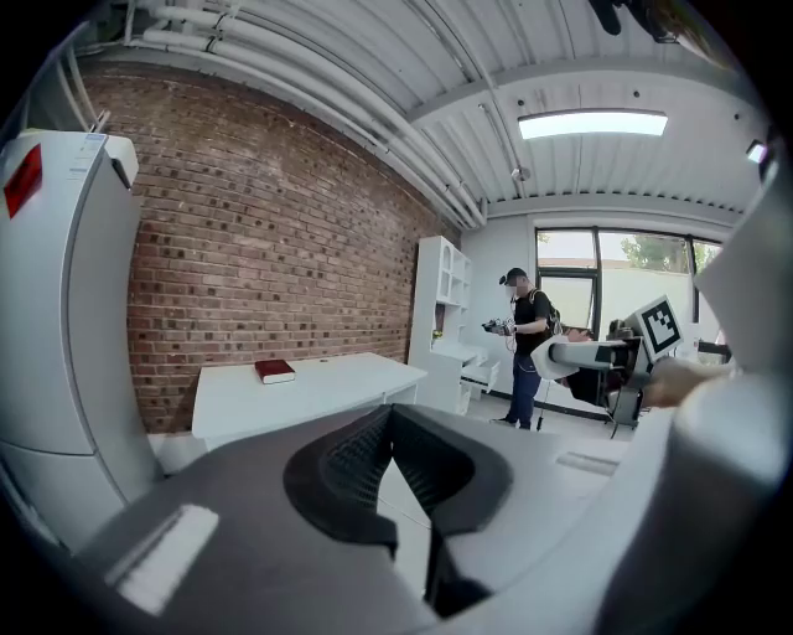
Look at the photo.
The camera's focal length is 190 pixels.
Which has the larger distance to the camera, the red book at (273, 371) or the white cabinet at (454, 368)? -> The white cabinet
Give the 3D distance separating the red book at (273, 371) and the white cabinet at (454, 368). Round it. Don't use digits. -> One hundred forty-four centimetres
